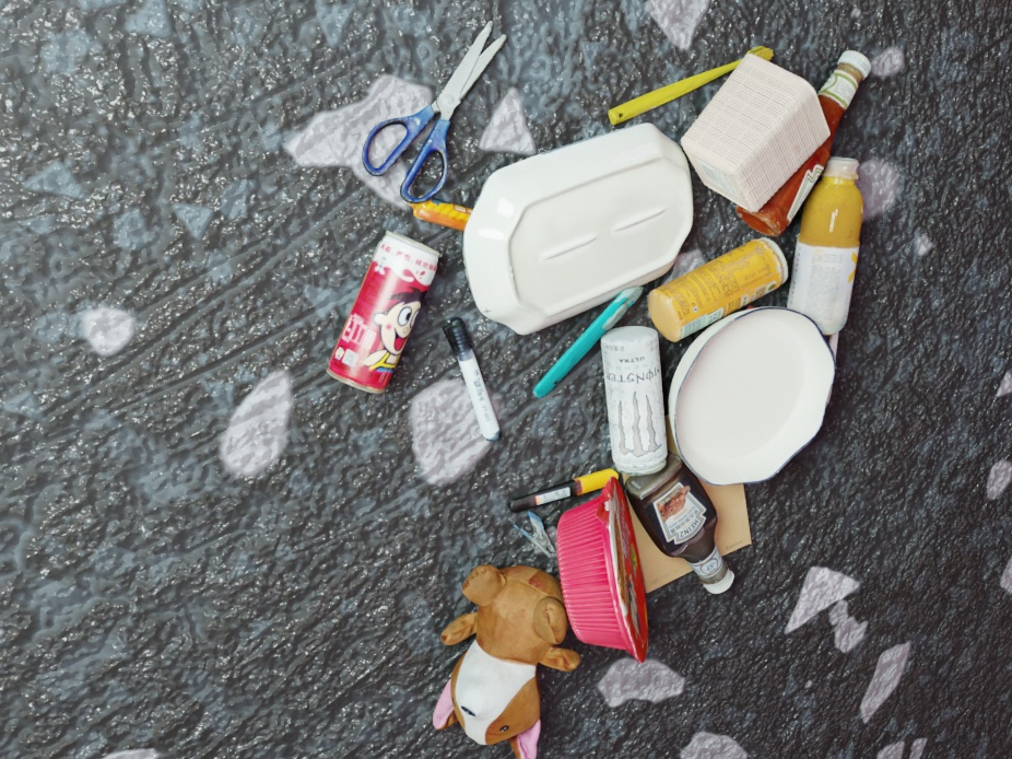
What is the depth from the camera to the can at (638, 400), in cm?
102.8
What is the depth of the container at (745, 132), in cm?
97.7
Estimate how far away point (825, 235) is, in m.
1.062
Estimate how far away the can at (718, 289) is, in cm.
104.3
